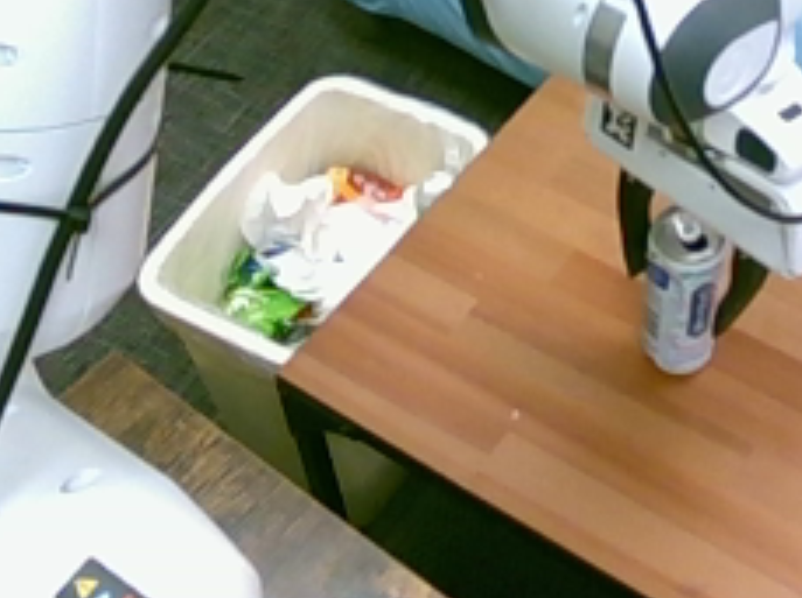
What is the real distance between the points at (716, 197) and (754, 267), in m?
0.055
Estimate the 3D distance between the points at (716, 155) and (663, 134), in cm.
4.7
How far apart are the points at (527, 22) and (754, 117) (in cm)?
16.1
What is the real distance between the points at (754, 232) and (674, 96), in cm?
17.9
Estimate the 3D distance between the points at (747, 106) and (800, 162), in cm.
4.7
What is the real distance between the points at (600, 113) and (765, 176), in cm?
15.7
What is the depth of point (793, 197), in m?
0.856
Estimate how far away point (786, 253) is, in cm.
88.6
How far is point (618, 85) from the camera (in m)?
0.772
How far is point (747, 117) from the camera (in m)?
0.855
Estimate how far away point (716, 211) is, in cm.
92.4
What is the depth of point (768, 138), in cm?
84.7
